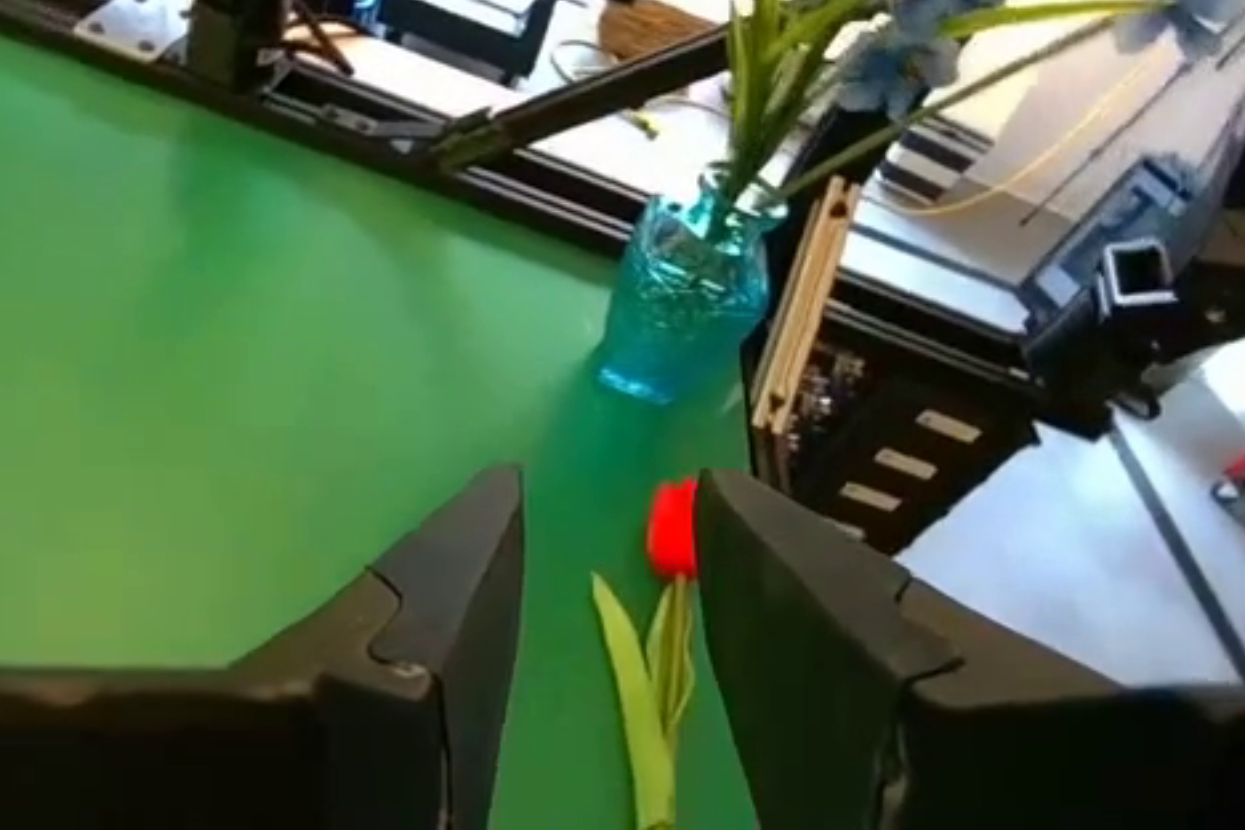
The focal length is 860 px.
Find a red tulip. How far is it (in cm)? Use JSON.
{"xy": [669, 536], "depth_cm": 38.1}
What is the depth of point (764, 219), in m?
0.407
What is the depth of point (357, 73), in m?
0.594
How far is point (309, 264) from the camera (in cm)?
46.2
